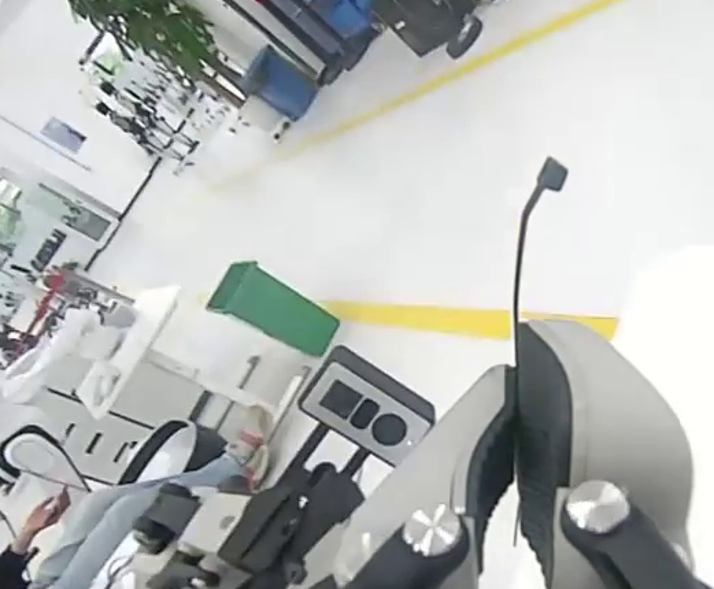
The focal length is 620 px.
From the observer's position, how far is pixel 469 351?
189.6 cm

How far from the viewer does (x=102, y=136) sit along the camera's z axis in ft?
22.644

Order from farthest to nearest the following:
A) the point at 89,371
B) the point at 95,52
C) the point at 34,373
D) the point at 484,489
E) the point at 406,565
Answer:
the point at 95,52 > the point at 89,371 > the point at 34,373 > the point at 484,489 > the point at 406,565

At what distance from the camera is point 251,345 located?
349.7 cm

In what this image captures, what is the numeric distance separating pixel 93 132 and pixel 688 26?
6073 mm

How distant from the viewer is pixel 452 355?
6.402ft

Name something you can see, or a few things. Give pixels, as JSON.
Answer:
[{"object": "zip tie", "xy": [518, 273]}]

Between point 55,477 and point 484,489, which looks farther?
point 55,477

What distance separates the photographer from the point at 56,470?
267.0cm

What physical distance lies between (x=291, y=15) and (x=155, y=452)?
3.485 m

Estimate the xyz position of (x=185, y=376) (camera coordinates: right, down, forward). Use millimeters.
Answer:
(-691, 379, 2904)

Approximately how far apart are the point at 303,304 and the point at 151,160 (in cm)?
465.6

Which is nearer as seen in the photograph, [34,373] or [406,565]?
[406,565]

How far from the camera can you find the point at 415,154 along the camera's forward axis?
3202mm

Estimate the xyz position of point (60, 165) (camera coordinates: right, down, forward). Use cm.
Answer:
(-261.5, -114.4, 686.4)

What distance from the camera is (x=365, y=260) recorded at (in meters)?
2.964

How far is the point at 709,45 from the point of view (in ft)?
5.838

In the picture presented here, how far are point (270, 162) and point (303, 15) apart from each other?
1112 millimetres
